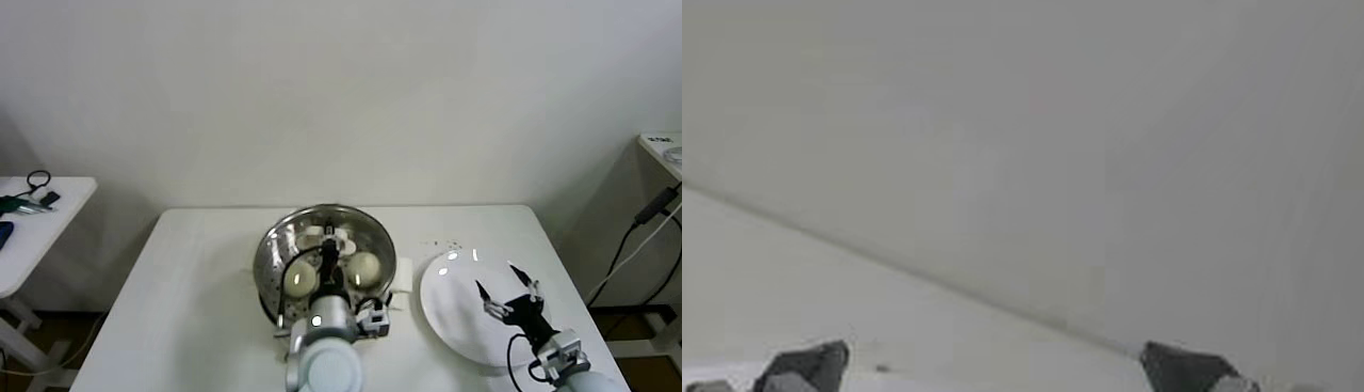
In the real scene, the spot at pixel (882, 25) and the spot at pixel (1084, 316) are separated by 26 cm, point to point.
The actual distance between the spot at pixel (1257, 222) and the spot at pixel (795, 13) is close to 37 cm.
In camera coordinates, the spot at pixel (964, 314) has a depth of 55 cm.
